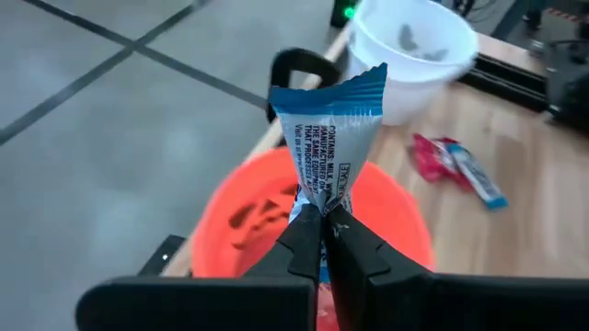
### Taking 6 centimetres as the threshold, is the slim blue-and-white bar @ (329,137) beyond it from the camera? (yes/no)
yes

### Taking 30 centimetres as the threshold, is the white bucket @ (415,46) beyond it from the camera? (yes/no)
yes

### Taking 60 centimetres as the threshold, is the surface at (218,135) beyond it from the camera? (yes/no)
yes

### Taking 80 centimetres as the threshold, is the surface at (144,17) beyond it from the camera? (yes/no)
yes

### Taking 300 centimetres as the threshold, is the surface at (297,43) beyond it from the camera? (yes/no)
no

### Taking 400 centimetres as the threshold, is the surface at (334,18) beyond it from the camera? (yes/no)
no

